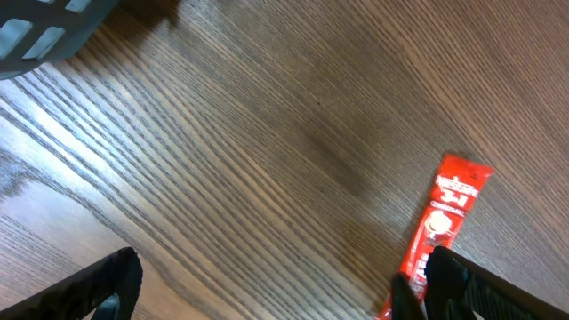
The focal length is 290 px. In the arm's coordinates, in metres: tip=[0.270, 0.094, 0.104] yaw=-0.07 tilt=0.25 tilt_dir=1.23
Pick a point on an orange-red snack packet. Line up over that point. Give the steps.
Orange-red snack packet: at (463, 176)
Where the gripper would land: (274, 170)
Offset right in the image ≈ 0.144 m
Offset up in the image ≈ -0.004 m
Image right, in the arm's axes = (cos(yaw), sin(yaw)) = (cos(-0.07), sin(-0.07)) = (0.998, -0.070)
Image up, in the arm's axes = (-sin(yaw), cos(yaw)) = (0.070, 0.998)
Move = offset right · image right + offset up · image up = 0.144 · (0.998, -0.070) + (-0.004) · (0.070, 0.998) = (0.143, -0.014) m
Goal = tip + move = (0.270, 0.094) + (0.143, -0.014) = (0.413, 0.080) m
Length of the move = √(0.143² + (-0.014)²) = 0.144 m
Lined up before moving (within 0.02 m)? 0.144 ≥ 0.02, so no
